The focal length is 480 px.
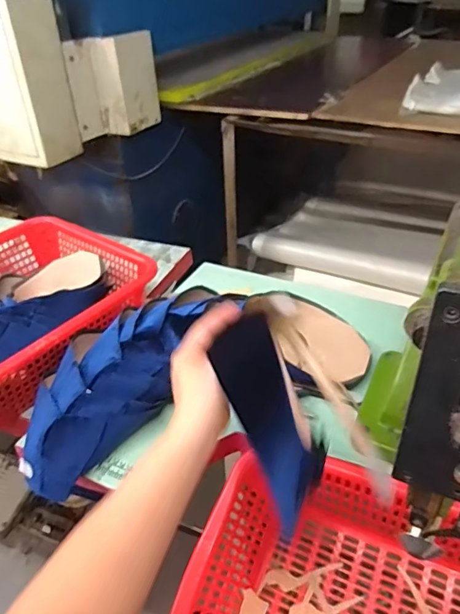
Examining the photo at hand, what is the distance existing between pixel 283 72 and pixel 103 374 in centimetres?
160.7

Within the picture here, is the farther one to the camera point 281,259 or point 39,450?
point 281,259

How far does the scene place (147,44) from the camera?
130.2 cm

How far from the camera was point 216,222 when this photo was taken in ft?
5.922

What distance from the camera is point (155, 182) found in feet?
5.228

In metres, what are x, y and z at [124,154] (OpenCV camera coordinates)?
(-0.311, -0.449, 1.419)

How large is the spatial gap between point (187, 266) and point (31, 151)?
24.50 inches

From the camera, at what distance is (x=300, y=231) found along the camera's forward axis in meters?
1.927

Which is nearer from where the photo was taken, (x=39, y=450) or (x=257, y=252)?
(x=39, y=450)

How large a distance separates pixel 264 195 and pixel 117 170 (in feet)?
2.790

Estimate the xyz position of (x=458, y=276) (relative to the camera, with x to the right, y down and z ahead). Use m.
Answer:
(0.112, -0.015, 0.235)

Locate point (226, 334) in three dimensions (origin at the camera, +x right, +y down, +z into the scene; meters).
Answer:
(-0.004, 0.027, 0.471)

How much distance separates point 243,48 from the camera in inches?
93.75

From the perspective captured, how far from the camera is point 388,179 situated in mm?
2252

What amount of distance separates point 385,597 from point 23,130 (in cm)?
126.3

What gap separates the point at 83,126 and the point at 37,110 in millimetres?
147

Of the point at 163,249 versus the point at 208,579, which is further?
the point at 163,249

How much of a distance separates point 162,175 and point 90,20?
48.5 centimetres

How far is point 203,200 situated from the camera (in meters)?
1.744

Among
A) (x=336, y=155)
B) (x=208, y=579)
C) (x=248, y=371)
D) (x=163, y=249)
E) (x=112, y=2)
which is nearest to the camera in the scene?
(x=248, y=371)

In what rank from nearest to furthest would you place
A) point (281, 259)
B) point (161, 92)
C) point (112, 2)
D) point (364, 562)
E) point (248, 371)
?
point (248, 371), point (364, 562), point (112, 2), point (161, 92), point (281, 259)

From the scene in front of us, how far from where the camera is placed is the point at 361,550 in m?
0.610

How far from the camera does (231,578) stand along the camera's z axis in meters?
0.580
